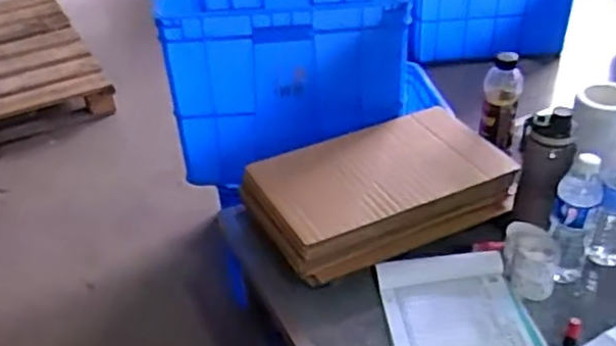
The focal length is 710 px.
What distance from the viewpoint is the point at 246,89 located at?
131.0 cm

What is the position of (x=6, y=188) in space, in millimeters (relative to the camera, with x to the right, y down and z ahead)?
(-882, 44, 2020)

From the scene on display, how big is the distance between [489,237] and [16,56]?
6.207 feet

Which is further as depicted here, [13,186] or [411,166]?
[13,186]

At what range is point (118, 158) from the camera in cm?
219.6

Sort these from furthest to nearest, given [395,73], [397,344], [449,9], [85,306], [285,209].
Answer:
[449,9], [85,306], [395,73], [285,209], [397,344]

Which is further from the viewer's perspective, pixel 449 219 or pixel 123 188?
pixel 123 188

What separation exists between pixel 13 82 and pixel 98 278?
94.2 cm

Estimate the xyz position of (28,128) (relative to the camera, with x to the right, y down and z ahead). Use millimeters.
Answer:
(-896, -144, 2217)

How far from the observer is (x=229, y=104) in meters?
1.323

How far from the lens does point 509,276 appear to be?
1.106m

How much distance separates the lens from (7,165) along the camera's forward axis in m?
2.104

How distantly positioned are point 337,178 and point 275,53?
0.264 meters

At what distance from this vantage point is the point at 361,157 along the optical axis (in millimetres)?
1235

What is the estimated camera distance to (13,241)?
1874mm

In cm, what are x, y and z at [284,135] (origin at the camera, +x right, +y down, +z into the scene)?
(-4.6, -7.2, 134.4)

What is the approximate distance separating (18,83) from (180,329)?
47.27 inches

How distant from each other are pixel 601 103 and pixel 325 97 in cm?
46.3

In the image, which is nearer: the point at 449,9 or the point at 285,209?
the point at 285,209

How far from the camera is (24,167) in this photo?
2.113 meters

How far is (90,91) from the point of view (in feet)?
7.333

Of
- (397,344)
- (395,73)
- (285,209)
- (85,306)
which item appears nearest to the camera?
(397,344)

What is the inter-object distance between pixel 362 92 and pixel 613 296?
0.539 metres
